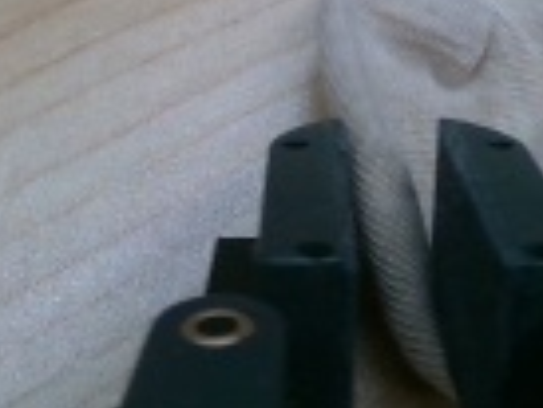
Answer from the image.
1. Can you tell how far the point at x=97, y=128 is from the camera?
From the lens, the point at x=97, y=128 is about 12.2 cm away.
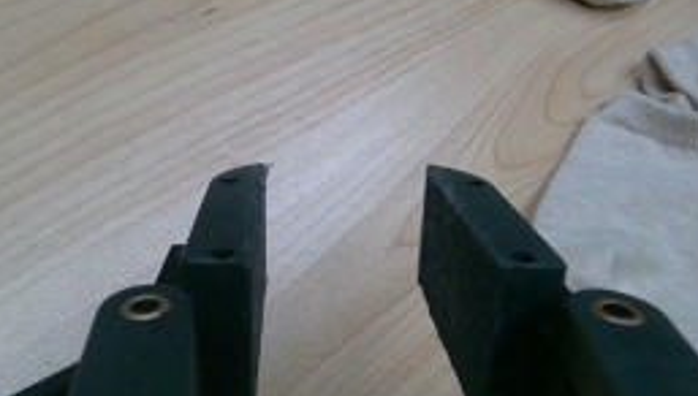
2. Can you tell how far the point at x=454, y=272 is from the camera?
From the lens, the point at x=454, y=272 is about 9.3 cm away.
